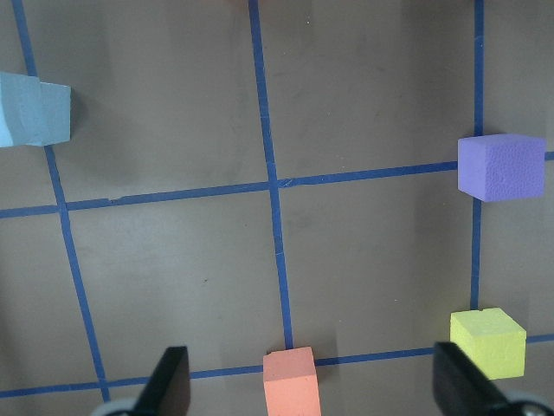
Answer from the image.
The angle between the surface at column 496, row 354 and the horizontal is 1°.
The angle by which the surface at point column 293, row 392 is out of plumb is 87°.
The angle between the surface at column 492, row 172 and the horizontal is 3°.
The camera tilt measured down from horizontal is 76°.
